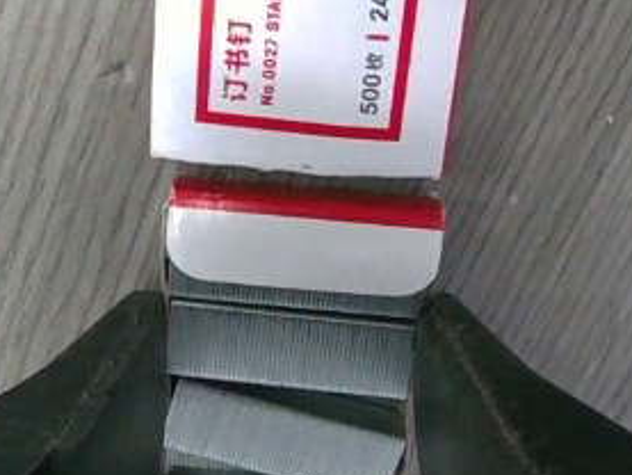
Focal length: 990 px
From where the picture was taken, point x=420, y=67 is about 13 centimetres away.
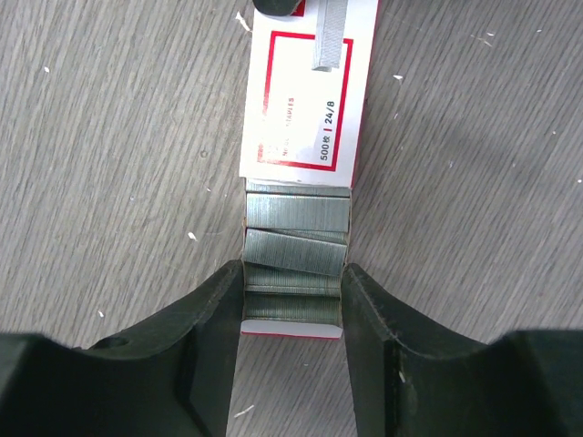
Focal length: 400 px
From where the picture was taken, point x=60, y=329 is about 16 centimetres away.
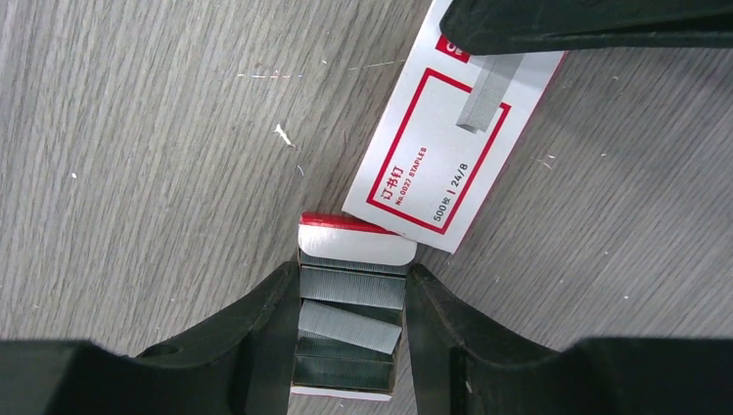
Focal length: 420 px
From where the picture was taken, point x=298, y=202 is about 14 centimetres away.
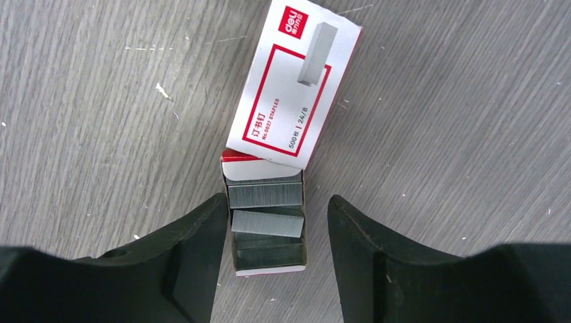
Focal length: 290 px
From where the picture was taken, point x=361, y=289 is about 9 centimetres away.
